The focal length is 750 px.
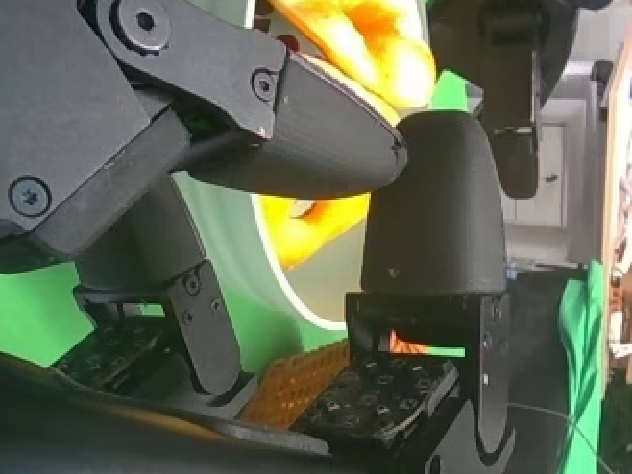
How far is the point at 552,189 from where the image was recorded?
2.106 metres

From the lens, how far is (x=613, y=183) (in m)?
1.884

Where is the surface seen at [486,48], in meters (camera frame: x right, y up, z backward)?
(0.092, 0.100, -0.403)

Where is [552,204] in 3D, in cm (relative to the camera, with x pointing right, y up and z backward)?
(68.4, 9.4, -212.5)

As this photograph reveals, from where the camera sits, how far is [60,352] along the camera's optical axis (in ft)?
1.049

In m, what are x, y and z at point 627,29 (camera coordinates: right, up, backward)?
(0.877, 0.584, -2.082)

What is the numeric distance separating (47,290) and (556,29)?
28.9cm

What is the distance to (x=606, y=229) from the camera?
1946 mm

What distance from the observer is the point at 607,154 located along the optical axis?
1853 mm

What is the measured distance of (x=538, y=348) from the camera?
3.971ft

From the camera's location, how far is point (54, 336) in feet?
1.040

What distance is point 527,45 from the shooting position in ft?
1.293

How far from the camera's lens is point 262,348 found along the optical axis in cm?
46.5
